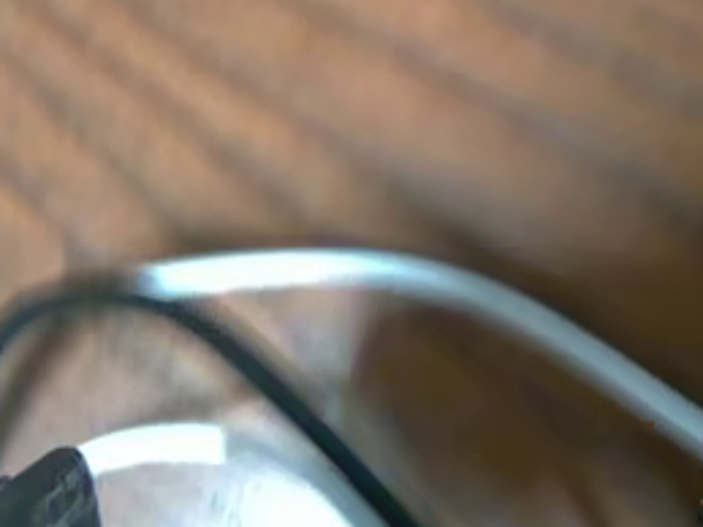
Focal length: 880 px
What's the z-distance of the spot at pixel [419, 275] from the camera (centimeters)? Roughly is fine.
12 centimeters
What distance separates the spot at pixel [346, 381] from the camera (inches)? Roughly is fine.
5 inches
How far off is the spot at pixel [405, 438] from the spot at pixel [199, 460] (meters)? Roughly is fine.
0.03 meters
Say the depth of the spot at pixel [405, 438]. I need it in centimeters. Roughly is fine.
12 centimeters
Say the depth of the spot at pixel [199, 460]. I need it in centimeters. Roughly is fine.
14 centimeters
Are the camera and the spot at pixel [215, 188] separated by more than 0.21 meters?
No
